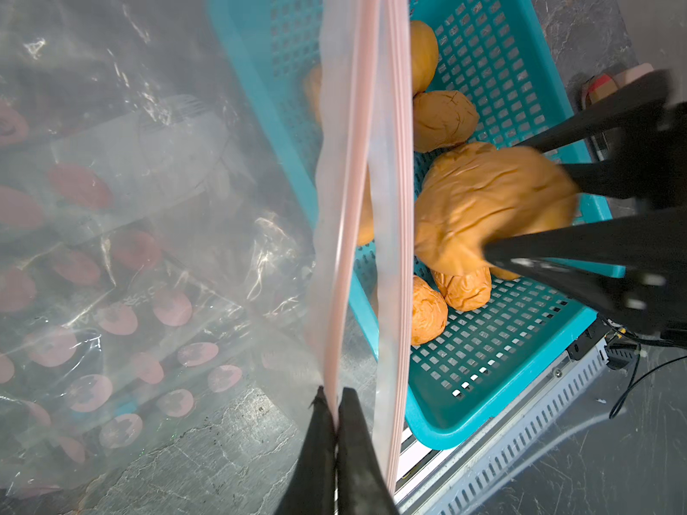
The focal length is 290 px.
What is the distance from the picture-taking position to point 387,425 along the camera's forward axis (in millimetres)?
118

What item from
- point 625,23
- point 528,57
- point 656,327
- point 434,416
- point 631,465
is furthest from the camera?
point 625,23

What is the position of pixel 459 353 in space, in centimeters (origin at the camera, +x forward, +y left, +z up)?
(27.9, -11.0, -8.5)

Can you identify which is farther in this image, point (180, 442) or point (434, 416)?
point (180, 442)

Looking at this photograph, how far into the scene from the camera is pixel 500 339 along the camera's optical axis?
0.894 feet

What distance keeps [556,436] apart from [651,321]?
0.355 meters

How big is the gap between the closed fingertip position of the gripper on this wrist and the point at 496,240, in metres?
0.121

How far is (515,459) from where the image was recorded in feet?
1.229

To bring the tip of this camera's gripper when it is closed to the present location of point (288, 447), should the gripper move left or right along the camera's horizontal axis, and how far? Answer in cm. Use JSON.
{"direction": "left", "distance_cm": 5.2}

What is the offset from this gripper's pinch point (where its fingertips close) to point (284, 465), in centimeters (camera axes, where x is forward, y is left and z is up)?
(19.0, 5.7, -14.3)

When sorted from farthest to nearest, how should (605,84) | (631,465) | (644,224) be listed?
(631,465), (605,84), (644,224)

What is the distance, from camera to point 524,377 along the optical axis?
0.242 m

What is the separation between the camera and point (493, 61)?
280mm

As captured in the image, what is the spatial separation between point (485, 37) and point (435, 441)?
0.339m

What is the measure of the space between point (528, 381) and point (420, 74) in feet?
0.896

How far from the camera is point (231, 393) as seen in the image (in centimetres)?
27.2

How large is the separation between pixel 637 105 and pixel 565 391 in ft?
1.263

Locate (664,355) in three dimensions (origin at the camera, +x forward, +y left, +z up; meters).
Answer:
(0.463, -0.499, -0.143)

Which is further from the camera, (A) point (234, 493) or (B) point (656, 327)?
(A) point (234, 493)

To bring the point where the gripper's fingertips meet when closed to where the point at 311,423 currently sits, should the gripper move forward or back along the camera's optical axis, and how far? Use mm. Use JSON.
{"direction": "back", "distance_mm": 18}

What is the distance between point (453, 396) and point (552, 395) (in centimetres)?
24.5

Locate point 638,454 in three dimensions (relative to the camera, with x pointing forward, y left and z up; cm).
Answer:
(44.1, -43.1, -27.0)

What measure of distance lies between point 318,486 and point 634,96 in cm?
20.8

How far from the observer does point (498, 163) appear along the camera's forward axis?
0.167 meters

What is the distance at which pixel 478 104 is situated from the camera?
308mm

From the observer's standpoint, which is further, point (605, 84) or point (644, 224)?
point (605, 84)

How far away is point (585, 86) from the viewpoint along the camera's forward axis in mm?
403
